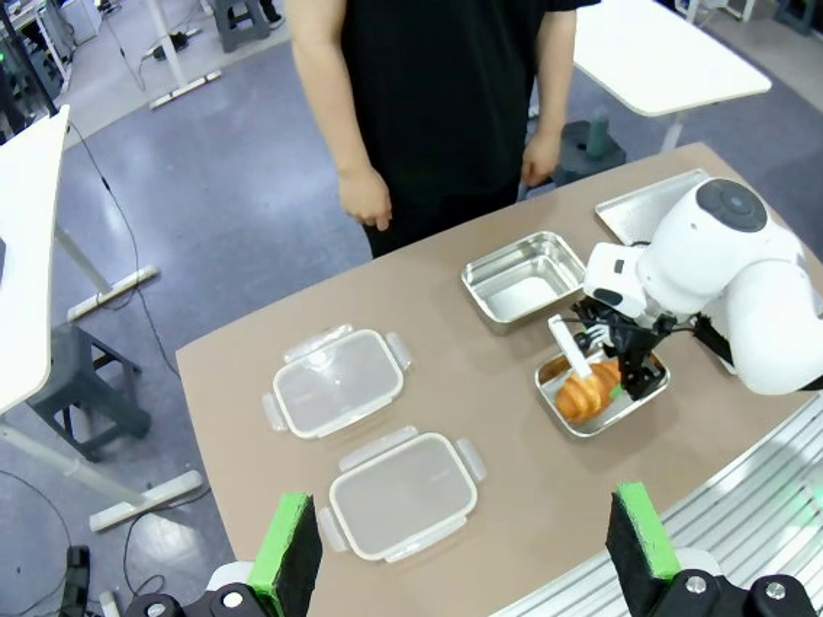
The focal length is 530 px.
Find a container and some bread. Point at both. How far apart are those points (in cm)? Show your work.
Container: pixel (404, 492), depth: about 71.0 cm
Bread: pixel (582, 399), depth: about 73.4 cm
Gap across the image: about 28.1 cm
Depth gap = 73.4 - 71.0 = 2.4 cm
Straight-line distance = sqrt(gap across the image^2 + depth gap^2) = sqrt(28.1^2 + 2.4^2) = 28.2 cm
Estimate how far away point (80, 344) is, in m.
1.41
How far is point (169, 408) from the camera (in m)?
1.75
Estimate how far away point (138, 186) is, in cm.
229.9
